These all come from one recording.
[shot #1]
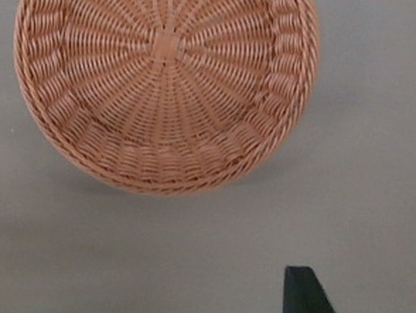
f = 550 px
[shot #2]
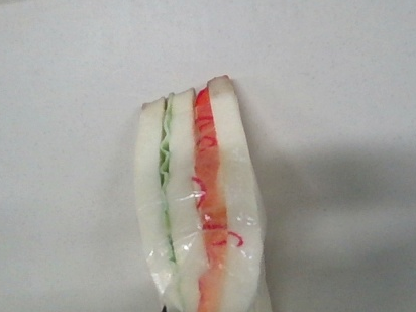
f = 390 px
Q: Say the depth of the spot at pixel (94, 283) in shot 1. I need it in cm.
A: 65.1
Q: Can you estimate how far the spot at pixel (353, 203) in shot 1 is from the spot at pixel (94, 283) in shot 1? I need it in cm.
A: 31.0
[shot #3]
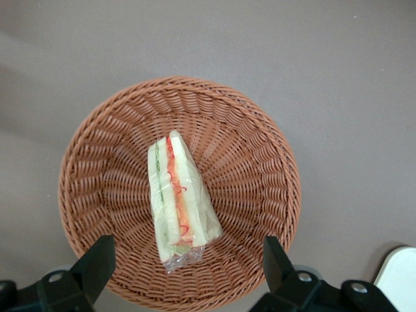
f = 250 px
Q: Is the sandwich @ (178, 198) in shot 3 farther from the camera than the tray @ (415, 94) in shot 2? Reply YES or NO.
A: YES
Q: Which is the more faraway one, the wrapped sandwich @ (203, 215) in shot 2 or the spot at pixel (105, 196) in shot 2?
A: spot at pixel (105, 196) in shot 2
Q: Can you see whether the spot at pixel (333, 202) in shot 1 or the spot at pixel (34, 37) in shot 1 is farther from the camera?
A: spot at pixel (333, 202) in shot 1
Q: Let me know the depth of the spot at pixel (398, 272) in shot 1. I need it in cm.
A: 66.3
